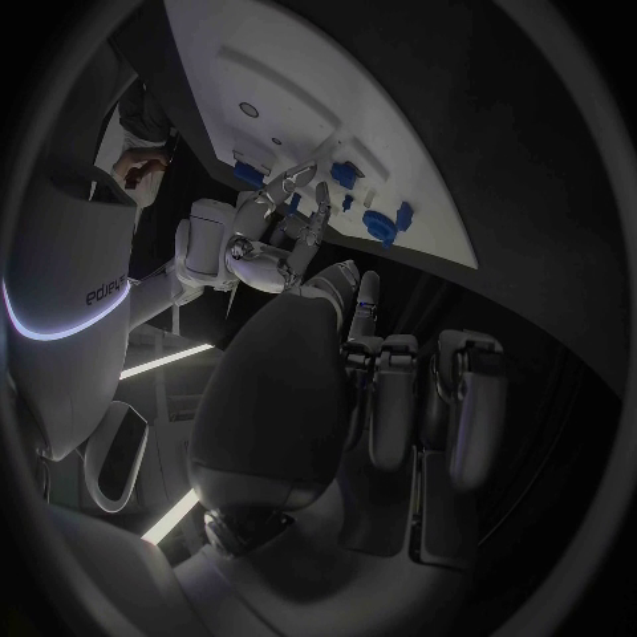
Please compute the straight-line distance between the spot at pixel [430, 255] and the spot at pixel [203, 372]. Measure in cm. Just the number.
292.8

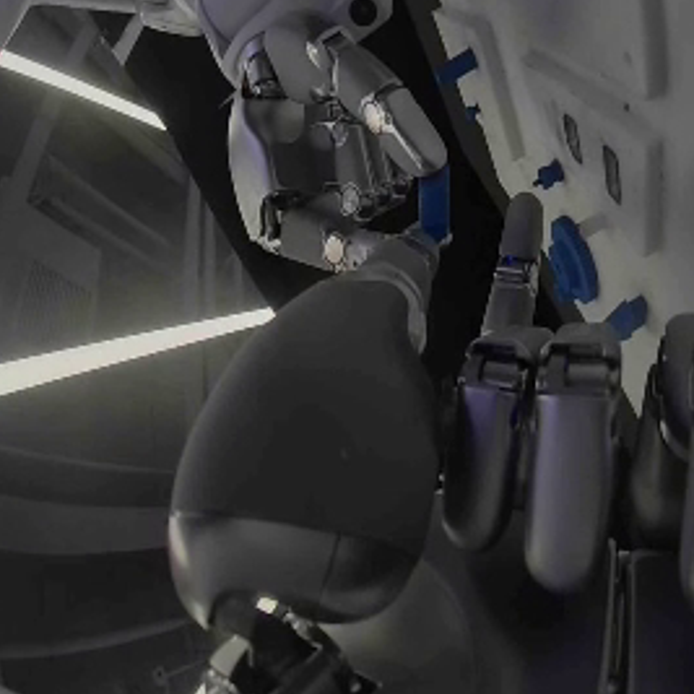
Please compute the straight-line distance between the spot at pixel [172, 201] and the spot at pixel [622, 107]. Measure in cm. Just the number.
286.0

